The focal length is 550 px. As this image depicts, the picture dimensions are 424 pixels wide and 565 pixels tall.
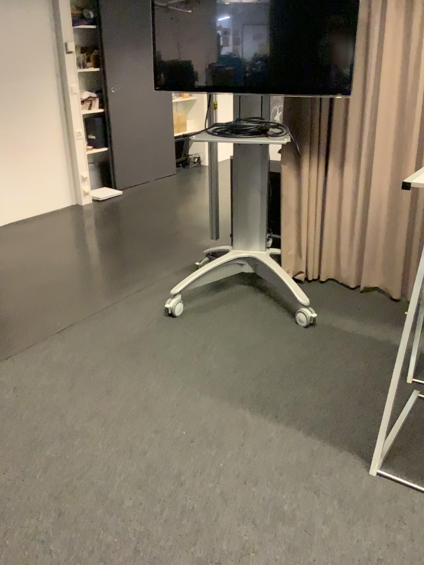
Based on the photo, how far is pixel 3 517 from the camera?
1.89 metres

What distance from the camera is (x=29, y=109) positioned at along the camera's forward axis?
4.97 meters

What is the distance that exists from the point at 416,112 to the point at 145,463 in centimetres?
225

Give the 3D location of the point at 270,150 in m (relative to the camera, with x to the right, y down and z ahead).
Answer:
(0.32, -0.72, 2.93)

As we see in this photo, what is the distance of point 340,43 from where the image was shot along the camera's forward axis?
2781 millimetres

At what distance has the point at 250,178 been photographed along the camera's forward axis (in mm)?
3271

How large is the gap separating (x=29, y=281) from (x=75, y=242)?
0.80 m

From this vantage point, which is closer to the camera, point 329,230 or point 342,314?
point 342,314

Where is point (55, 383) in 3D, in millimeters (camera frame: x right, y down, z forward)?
(-734, 474, 2601)

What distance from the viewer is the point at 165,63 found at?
299 cm

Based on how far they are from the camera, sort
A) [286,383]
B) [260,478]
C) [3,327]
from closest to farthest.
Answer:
[260,478] → [286,383] → [3,327]

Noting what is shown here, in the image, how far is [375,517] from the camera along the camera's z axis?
72.7 inches

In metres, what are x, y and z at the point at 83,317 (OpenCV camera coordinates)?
(-0.75, 0.20, 3.22)

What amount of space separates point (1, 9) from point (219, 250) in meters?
2.80

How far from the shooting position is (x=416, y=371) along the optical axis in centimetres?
262

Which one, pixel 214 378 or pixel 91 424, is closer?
pixel 91 424

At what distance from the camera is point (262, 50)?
9.30 ft

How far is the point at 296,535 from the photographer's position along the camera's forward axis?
1792 mm

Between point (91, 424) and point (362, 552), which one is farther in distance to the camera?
point (91, 424)

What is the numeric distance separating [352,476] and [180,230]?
9.73 feet

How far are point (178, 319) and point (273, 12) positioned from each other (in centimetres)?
173

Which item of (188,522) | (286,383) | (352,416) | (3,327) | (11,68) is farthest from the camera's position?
(11,68)

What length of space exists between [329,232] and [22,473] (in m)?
2.26
